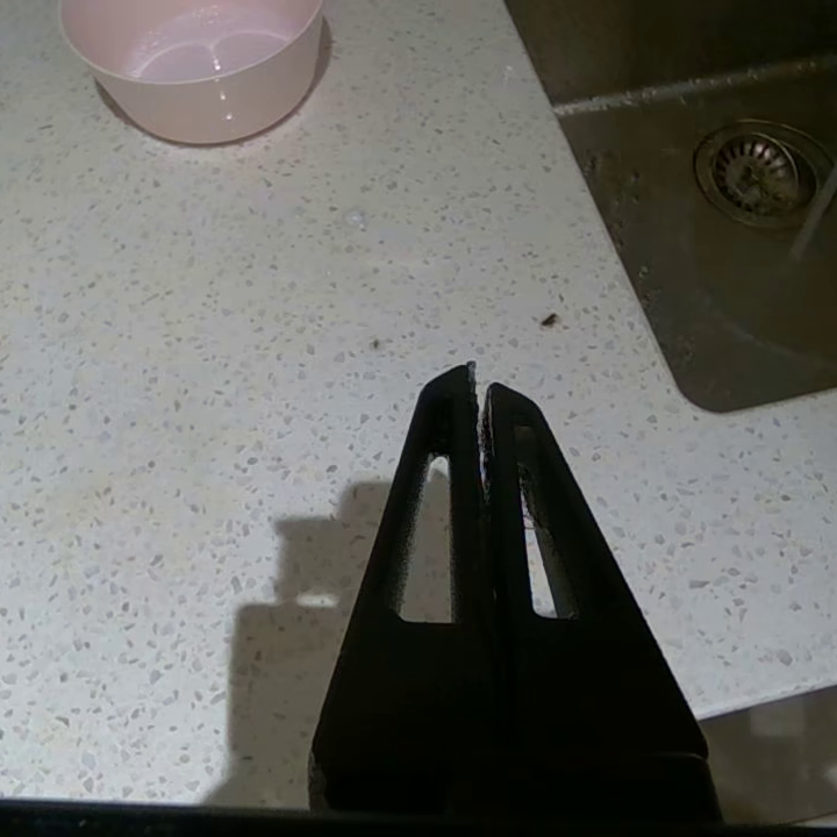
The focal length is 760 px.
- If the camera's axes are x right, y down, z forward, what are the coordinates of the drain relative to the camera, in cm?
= (31.3, -23.0, 65.2)
